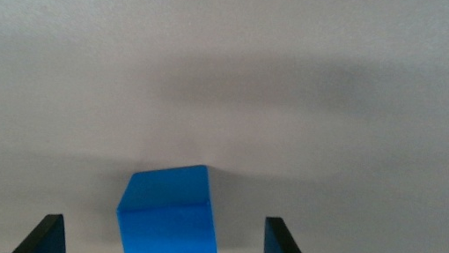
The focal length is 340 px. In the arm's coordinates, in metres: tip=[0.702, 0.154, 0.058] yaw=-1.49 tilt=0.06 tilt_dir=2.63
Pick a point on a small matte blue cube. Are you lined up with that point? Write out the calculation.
Small matte blue cube: at (169, 227)
Spot straight below the gripper: (170, 213)
Gap right in the image ≈ -0.001 m
Gap up in the image ≈ -0.008 m
Image right, in the arm's axes = (cos(yaw), sin(yaw)) = (cos(-1.49), sin(-1.49)) = (0.081, -0.997)
Image up, in the arm's axes = (-sin(yaw), cos(yaw)) = (0.997, 0.081)
Move = gap right * image right + gap up * image up = -0.001 * (0.081, -0.997) + (-0.008) * (0.997, 0.081) = (-0.008, 0.000) m
Target = tip + move = (0.702, 0.154) + (-0.008, 0.000) = (0.694, 0.154) m
Distance to move = sqrt((-0.008)^2 + 0.000^2) = 0.008 m
Lined up (within 0.02 m)? 0.008 < 0.02, so yes
